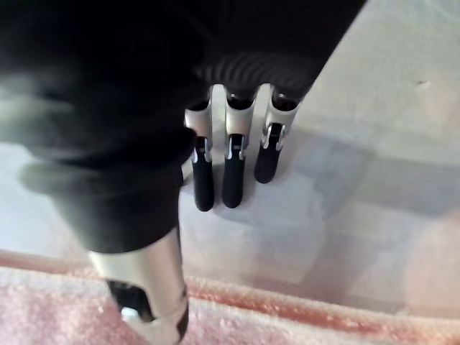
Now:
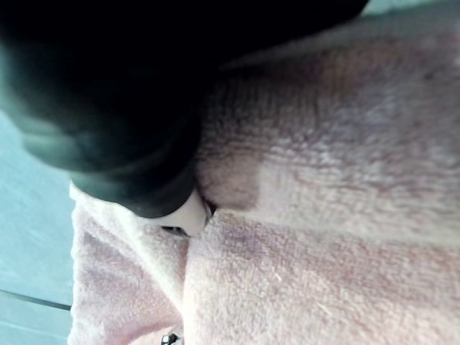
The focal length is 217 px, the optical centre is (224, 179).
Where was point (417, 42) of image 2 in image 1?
out of view
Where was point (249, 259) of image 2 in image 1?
out of view
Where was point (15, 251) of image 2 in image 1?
out of view
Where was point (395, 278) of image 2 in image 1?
out of view
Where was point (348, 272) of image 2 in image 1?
out of view
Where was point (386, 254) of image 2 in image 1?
out of view
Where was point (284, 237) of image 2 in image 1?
out of view
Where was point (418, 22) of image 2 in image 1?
out of view
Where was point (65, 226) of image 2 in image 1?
out of view
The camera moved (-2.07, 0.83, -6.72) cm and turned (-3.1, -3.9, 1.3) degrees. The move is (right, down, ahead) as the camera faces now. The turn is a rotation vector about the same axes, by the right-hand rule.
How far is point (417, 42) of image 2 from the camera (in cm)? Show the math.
Same point in image 1: out of view, so can't triangulate
Depth by eye ≈ 7.3 cm
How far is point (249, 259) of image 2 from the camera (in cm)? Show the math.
Same point in image 1: out of view, so can't triangulate
Depth by eye ≈ 10.0 cm
